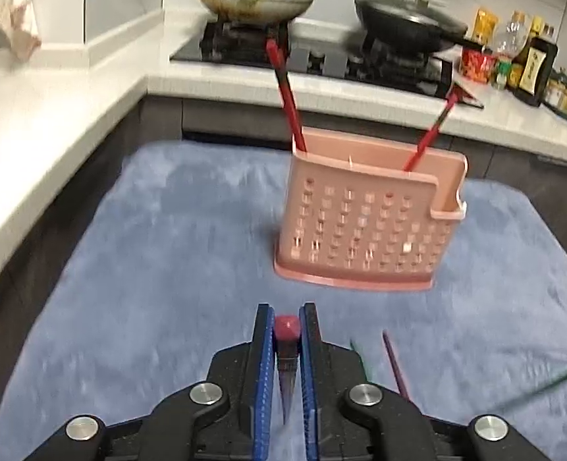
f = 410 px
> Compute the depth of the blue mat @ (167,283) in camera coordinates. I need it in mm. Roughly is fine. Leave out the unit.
409
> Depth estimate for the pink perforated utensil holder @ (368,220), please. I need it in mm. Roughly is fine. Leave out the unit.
389
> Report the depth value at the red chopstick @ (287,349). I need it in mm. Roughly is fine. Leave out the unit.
118
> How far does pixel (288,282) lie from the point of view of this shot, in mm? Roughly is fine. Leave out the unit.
434
